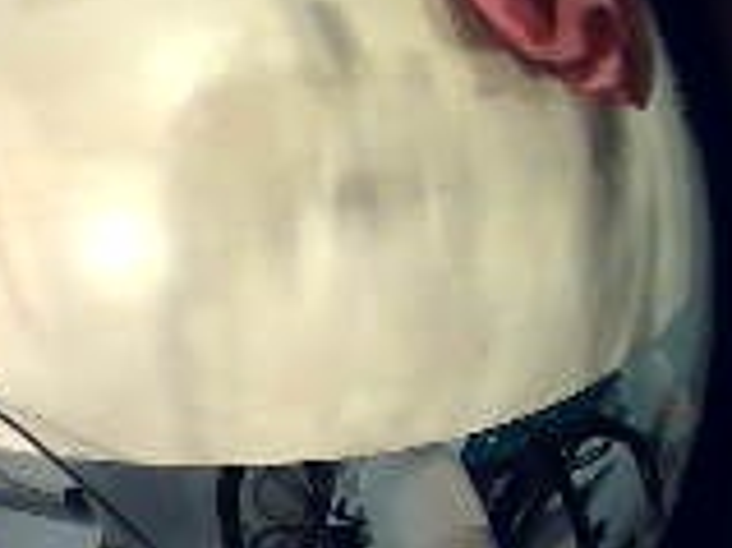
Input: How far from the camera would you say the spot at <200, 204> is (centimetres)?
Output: 17.0 centimetres from the camera.
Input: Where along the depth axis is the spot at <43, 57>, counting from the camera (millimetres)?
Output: Estimated at 110 millimetres.
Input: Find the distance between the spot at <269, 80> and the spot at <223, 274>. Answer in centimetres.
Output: Approximately 10.6 centimetres.
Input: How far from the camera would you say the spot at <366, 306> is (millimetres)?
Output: It's about 227 millimetres away.
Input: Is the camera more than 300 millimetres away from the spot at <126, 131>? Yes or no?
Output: No
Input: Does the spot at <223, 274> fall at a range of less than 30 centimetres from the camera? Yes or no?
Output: Yes
